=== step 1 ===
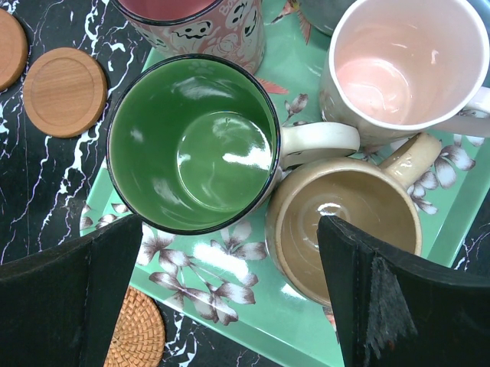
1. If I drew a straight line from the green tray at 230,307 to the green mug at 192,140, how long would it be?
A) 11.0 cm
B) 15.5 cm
B) 15.5 cm
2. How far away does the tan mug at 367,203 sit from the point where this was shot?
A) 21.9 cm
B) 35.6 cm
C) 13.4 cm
A) 21.9 cm
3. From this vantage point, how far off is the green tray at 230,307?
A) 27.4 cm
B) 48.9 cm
A) 27.4 cm
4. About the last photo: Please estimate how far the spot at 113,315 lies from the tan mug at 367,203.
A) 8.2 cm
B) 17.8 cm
B) 17.8 cm
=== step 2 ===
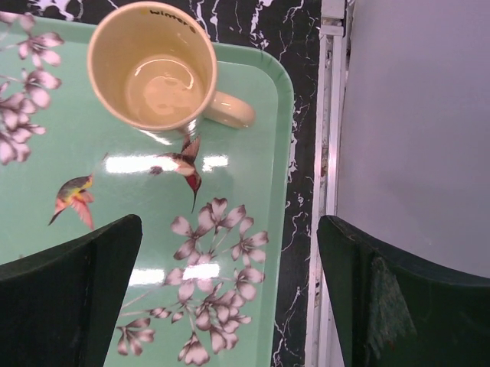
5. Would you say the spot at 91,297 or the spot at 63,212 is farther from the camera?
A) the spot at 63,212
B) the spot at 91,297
A) the spot at 63,212
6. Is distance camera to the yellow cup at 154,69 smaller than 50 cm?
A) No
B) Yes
B) Yes
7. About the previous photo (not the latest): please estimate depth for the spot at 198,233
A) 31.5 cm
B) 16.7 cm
B) 16.7 cm
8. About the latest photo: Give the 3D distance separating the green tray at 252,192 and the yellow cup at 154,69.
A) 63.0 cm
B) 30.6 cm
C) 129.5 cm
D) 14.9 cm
D) 14.9 cm
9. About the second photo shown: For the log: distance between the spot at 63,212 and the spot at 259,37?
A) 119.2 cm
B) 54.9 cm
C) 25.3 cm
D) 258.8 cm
C) 25.3 cm
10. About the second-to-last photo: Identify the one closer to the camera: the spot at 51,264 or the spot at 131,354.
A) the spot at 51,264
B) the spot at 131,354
A) the spot at 51,264
